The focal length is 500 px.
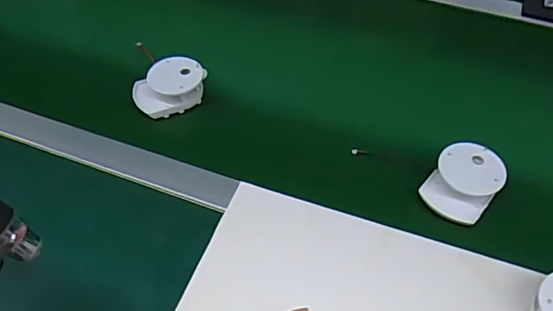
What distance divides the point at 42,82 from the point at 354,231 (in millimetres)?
914

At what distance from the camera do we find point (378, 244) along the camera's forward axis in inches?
19.16

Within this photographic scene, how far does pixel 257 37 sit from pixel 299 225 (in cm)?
70.7

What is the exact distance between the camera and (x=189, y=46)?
1.096m

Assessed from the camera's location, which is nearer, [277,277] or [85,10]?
[277,277]

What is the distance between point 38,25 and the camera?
107.3cm

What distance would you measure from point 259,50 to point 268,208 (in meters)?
0.698

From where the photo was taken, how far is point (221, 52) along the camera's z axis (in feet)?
3.672

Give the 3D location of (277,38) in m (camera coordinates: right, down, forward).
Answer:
(0.003, -0.260, 1.113)

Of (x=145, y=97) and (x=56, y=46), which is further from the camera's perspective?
(x=56, y=46)

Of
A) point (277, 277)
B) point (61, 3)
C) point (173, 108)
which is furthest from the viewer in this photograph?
point (61, 3)

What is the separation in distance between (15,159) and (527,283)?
52.1cm

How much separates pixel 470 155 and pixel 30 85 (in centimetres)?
99.6

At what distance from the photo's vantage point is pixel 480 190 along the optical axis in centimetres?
48.3

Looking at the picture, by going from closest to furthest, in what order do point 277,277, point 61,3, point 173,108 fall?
point 277,277, point 173,108, point 61,3

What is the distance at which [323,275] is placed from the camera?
48.6 cm

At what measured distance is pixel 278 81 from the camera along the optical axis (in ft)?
3.779

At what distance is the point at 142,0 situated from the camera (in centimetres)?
102.7

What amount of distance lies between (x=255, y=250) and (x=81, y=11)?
822 mm

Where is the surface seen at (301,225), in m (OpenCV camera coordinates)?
(0.025, 0.069, 0.491)

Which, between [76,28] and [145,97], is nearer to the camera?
[145,97]

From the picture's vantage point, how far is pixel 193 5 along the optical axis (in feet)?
3.475

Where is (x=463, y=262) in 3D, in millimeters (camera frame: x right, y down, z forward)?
(172, 99, 461)
